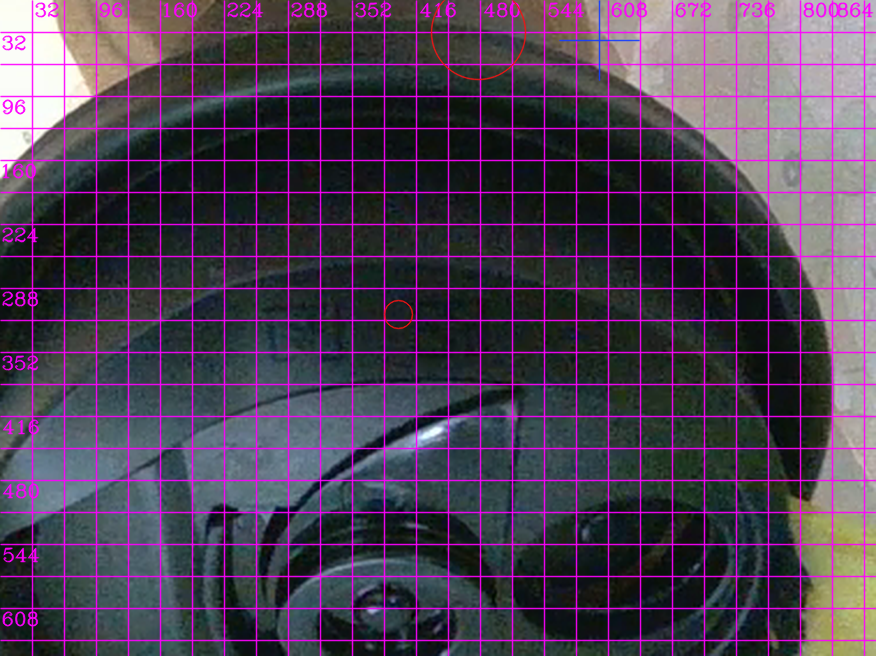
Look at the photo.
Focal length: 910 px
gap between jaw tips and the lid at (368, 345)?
around 0.037 m

